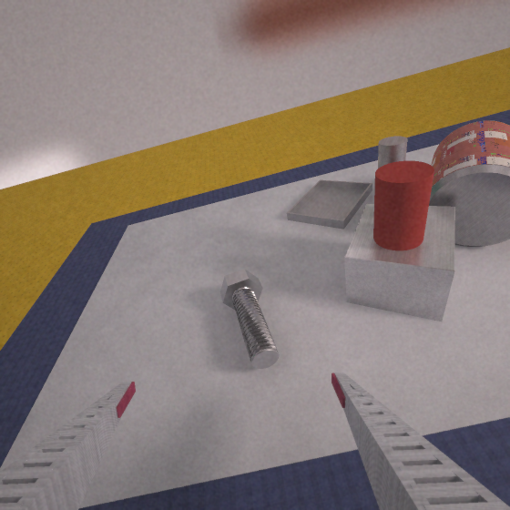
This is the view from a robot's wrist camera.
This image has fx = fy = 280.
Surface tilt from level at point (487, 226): 90 deg
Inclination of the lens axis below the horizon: 36 deg
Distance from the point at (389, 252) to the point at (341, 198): 17.8 cm
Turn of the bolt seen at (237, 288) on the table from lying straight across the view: 74 deg
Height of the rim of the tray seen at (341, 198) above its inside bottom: 0.8 cm
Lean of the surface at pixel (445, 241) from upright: 90 deg
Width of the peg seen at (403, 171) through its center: 3.2 cm
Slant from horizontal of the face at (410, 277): 90 deg
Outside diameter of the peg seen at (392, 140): 1.8 cm
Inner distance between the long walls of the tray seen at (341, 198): 6.7 cm
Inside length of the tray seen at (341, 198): 8.7 cm
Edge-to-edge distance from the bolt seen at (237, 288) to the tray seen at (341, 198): 11.5 cm
